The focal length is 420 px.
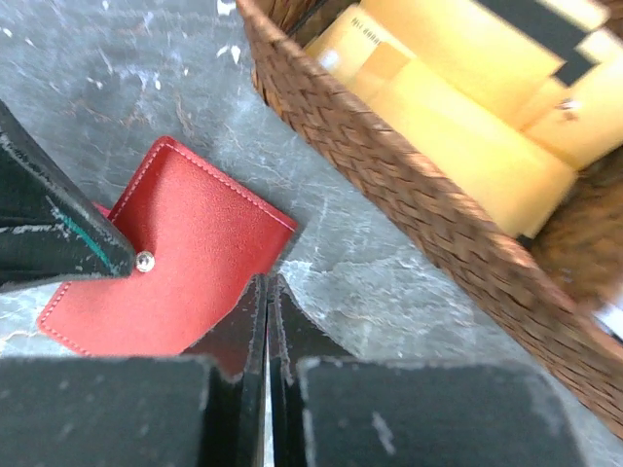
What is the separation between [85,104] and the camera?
0.673ft

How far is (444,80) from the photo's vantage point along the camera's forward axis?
19.2cm

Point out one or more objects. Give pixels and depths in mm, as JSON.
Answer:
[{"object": "grey stone table", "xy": [387, 292], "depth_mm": 200}, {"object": "silver stud", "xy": [145, 260], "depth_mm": 177}, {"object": "small red leather card holder", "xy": [183, 243], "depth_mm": 180}, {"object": "brown woven basket", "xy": [407, 195], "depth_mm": 154}]

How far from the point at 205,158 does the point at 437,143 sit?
0.11 metres

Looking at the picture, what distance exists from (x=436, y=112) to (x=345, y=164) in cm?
4.7

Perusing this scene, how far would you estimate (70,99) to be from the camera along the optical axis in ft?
0.67

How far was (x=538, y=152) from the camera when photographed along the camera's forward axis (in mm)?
189

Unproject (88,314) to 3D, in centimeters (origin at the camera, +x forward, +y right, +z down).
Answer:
(17.5, -9.8, 3.6)

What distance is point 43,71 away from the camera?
0.21 meters

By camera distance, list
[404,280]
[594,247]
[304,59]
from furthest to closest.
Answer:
1. [404,280]
2. [594,247]
3. [304,59]

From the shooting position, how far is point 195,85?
0.21 m

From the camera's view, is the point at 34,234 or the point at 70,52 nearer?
the point at 34,234

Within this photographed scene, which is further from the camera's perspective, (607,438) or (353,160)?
(607,438)

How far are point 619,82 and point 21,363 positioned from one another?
200mm

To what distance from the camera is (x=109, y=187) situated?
20.3cm

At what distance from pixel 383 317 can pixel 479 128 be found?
0.309ft

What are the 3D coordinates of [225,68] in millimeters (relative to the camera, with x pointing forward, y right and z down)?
(206, -43, -82)

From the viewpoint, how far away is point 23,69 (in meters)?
0.21
